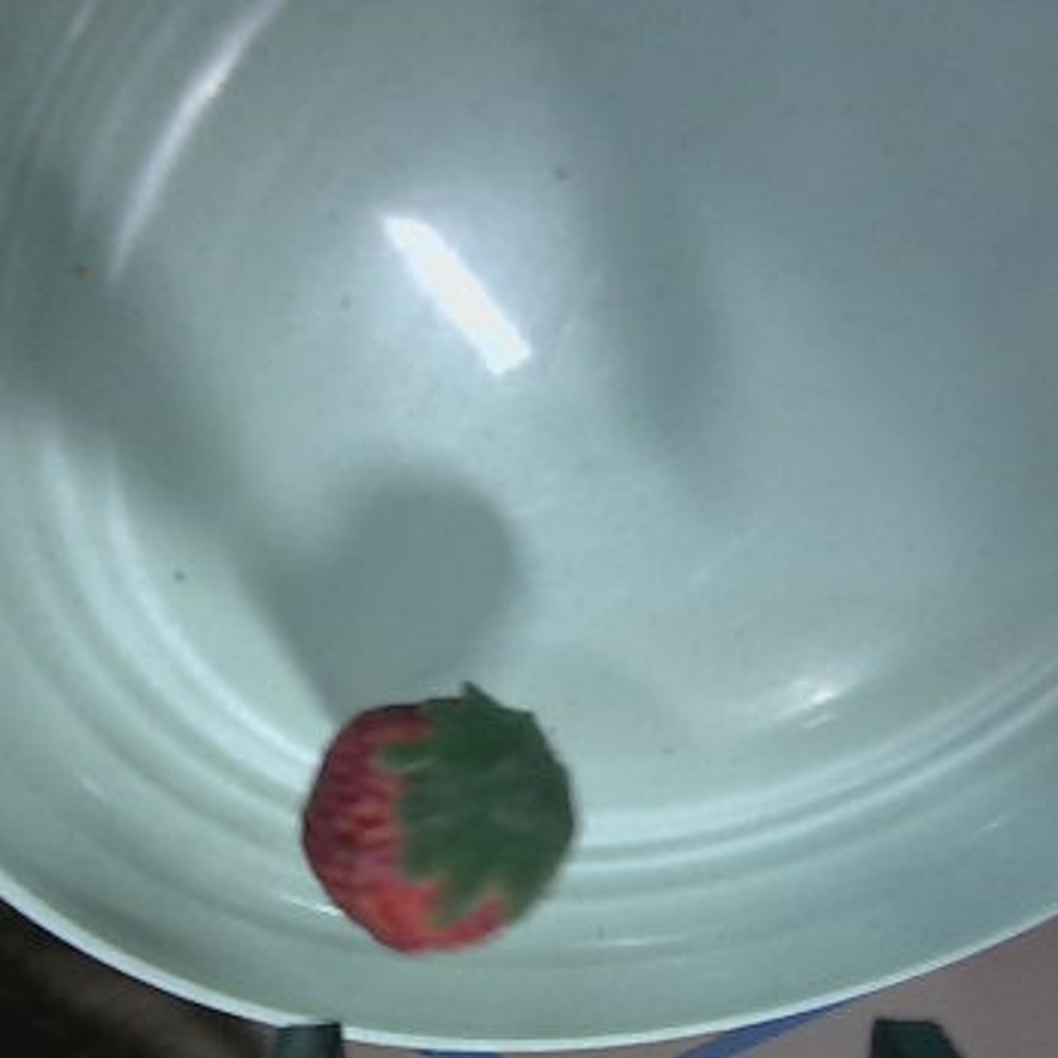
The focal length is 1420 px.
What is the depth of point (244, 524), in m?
0.162
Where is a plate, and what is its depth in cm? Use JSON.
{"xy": [901, 411], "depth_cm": 16.8}
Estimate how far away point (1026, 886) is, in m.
0.220
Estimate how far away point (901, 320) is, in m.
0.159
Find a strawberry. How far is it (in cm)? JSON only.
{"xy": [442, 807], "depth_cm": 16.3}
